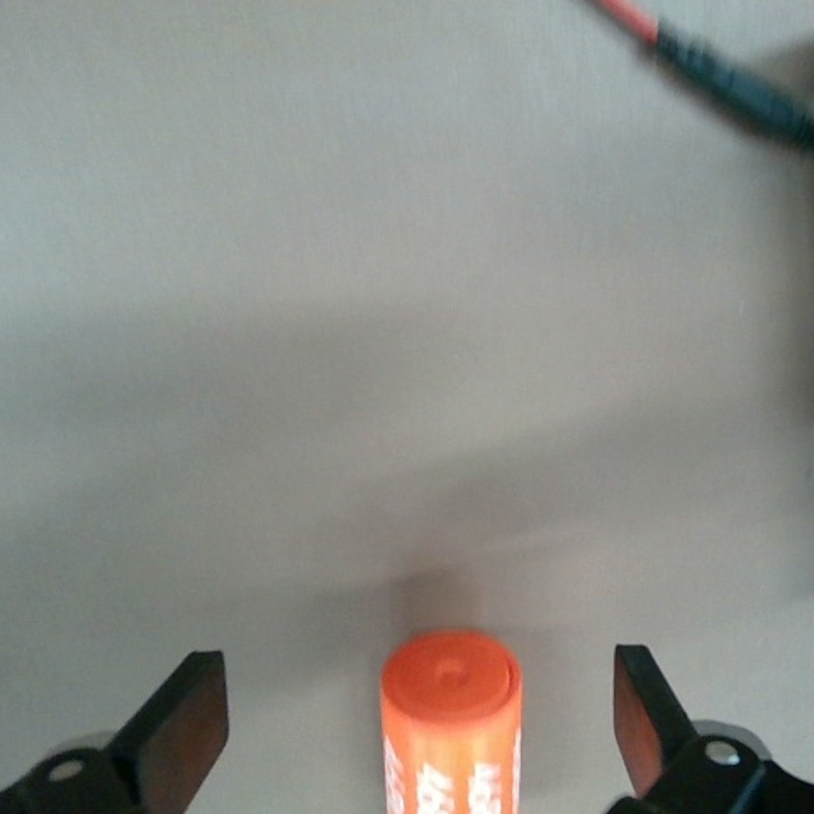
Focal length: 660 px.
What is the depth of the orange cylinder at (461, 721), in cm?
20.9
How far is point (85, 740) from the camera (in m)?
0.224
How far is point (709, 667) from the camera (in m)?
0.252
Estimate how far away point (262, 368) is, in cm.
19.5
